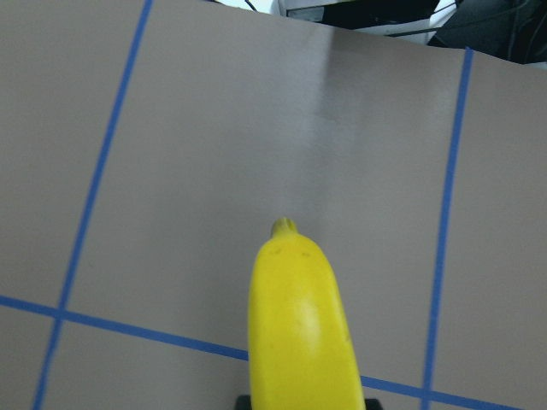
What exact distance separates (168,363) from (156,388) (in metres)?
0.028

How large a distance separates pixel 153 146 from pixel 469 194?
1.221 feet

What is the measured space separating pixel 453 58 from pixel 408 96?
0.250ft

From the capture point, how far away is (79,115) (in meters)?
0.472

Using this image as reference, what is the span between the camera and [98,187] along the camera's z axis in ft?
1.500

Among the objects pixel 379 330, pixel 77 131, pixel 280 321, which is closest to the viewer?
pixel 280 321

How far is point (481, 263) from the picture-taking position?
44.1 cm

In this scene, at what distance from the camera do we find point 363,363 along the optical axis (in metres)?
0.423

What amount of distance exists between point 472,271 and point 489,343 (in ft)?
0.258

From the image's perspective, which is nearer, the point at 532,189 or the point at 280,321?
the point at 280,321

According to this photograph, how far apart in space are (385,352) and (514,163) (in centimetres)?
26.5

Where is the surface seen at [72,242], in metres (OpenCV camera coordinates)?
(-0.228, 0.044, 0.446)

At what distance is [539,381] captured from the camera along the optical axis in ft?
1.374

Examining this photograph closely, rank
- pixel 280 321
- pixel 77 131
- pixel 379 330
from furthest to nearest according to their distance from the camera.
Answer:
pixel 77 131 → pixel 379 330 → pixel 280 321

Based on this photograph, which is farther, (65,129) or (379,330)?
(65,129)

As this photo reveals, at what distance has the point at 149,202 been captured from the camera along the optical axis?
1.489 feet

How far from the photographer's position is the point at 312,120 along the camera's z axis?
47.0 centimetres

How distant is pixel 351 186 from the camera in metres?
0.456

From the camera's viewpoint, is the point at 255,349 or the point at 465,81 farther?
the point at 465,81

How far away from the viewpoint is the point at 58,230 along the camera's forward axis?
44.8cm

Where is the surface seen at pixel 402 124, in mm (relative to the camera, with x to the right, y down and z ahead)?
(153, -95, 469)

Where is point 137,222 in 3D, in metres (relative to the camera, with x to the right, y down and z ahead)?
(-0.156, 0.022, 0.450)

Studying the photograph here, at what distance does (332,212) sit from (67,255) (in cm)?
30.2
